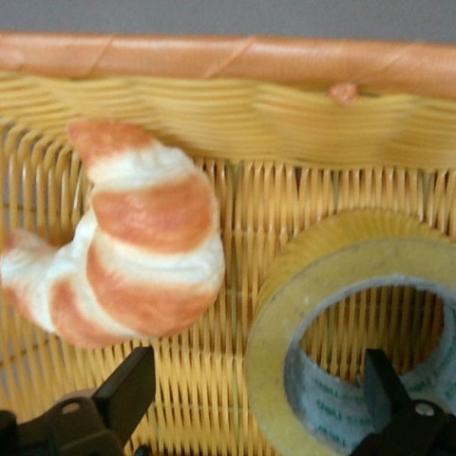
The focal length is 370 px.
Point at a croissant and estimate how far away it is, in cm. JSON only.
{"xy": [128, 247], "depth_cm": 13.4}
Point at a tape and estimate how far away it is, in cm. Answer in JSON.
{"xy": [392, 324], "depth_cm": 18.7}
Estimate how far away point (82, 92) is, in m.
0.122
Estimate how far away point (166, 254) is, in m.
0.136
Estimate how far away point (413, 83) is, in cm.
10.7
